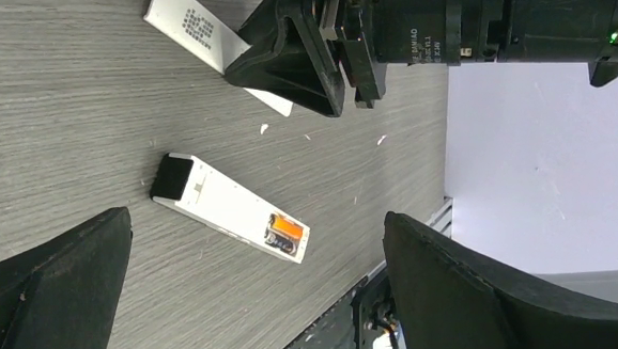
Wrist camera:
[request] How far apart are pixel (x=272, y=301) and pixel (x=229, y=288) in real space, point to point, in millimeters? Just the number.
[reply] 60
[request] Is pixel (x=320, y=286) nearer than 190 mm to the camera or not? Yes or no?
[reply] No.
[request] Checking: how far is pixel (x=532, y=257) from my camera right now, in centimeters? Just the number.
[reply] 82.1
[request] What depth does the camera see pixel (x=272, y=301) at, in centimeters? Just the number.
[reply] 37.4
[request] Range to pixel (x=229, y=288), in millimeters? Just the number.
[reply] 325
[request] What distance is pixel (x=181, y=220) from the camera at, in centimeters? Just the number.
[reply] 27.7
